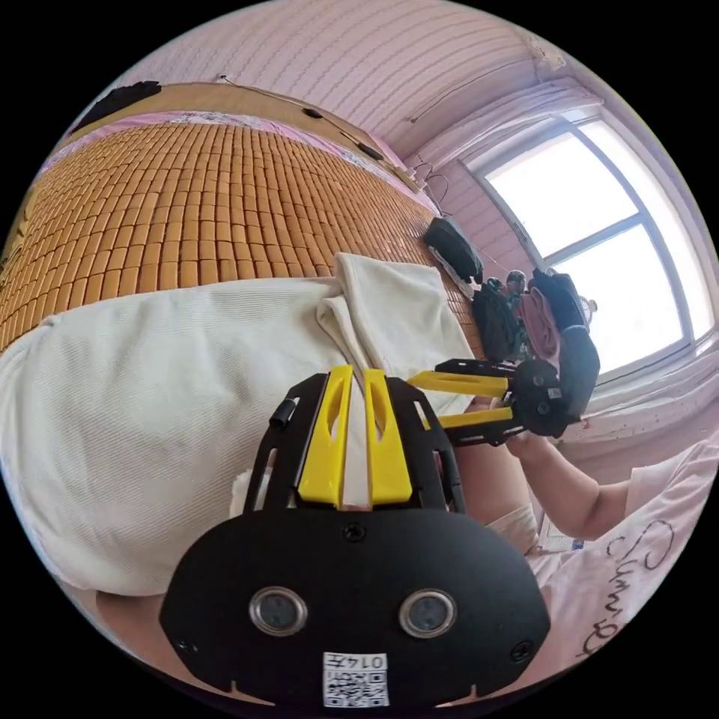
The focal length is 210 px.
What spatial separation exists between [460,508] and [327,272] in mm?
307

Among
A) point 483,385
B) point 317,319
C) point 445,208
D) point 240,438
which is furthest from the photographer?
point 445,208

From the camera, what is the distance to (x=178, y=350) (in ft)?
0.396

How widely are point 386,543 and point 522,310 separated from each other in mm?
728

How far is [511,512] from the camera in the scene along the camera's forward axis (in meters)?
0.245

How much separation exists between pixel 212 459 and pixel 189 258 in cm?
20.8

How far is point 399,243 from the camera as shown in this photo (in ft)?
1.576

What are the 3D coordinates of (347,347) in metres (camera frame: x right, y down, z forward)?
(-0.018, -0.022, 0.233)

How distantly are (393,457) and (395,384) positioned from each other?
0.138ft

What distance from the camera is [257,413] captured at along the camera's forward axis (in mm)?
151

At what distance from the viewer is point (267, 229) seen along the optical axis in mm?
247

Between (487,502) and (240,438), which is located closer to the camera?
(240,438)

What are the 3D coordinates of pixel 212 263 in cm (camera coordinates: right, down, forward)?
(-16.9, -11.6, 18.2)

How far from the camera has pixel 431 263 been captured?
57.1cm

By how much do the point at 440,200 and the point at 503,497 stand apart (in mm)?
1917

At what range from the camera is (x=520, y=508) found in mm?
245

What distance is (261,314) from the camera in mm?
181

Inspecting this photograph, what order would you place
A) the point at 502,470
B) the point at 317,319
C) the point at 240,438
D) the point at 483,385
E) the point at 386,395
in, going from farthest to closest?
the point at 502,470 > the point at 317,319 > the point at 483,385 > the point at 240,438 > the point at 386,395

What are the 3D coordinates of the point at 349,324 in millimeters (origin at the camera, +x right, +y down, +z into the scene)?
(-16, -48, 232)

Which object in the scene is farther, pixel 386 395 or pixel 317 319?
pixel 317 319

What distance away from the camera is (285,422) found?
0.081 meters

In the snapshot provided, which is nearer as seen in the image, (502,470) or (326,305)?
(326,305)

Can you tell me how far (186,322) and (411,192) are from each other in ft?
3.726
